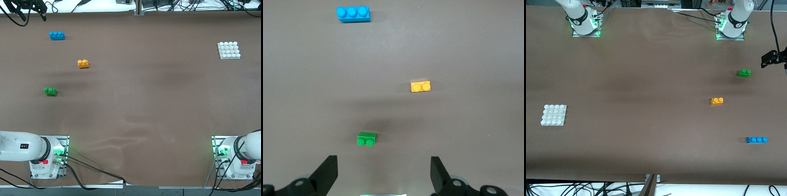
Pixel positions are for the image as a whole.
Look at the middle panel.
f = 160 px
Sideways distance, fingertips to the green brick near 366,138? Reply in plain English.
The lateral offset of the green brick near 366,138 from the gripper fingertips is 9 centimeters left.
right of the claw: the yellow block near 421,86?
yes
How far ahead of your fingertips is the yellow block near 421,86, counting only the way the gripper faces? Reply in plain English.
The axial distance from the jaws to the yellow block near 421,86 is 37 centimeters.
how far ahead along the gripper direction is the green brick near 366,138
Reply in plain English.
The gripper's remaining advance to be level with the green brick near 366,138 is 39 centimeters.
